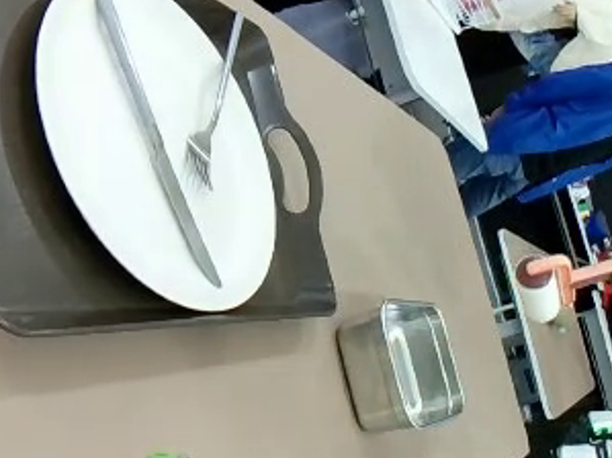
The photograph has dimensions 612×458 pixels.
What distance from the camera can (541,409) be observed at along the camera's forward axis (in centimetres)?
204.8

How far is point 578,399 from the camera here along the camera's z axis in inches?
97.84

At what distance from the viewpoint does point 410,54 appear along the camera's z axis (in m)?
1.449

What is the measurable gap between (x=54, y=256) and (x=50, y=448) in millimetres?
107

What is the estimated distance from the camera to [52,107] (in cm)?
41.7

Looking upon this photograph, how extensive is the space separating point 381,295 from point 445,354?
98 mm

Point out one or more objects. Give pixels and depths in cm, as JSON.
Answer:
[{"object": "plate", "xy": [152, 138], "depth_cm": 50.3}]

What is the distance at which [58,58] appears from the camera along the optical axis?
1.434 ft

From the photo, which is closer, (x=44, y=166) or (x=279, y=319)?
(x=44, y=166)

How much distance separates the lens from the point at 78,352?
1.330 ft

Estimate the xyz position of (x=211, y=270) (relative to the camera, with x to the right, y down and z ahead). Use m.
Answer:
(-0.066, 0.029, 0.517)

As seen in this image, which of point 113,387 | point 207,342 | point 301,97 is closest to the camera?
point 113,387

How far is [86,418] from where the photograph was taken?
0.393 metres

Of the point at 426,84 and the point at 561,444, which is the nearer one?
the point at 426,84

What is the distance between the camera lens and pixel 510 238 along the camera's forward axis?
2.379m

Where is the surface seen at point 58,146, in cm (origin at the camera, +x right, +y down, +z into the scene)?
(-14.2, -4.8, 40.9)

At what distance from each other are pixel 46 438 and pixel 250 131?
33.5 centimetres

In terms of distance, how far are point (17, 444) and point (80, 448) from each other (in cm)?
4.4
